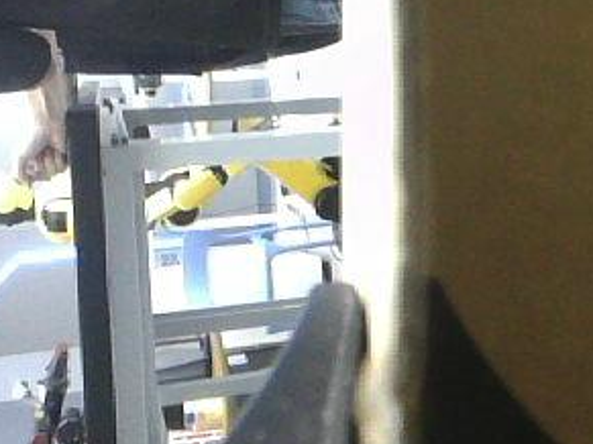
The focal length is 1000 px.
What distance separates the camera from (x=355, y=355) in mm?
100

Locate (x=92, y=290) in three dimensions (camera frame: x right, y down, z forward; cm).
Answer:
(-39.1, 12.7, 201.8)

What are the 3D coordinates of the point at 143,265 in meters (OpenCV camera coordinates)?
(-0.304, 0.084, 2.079)

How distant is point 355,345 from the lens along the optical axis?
10.2 cm

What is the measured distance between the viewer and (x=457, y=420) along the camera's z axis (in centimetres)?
8.7

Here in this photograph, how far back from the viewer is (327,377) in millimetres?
95

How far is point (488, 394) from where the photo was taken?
0.09 m

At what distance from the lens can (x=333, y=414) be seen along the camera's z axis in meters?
0.09

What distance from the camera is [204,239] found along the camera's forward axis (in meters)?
4.12

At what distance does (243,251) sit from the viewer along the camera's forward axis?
13.525 ft

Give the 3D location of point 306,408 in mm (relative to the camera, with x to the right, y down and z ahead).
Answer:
(1, 16, 90)

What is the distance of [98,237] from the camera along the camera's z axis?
2000 mm
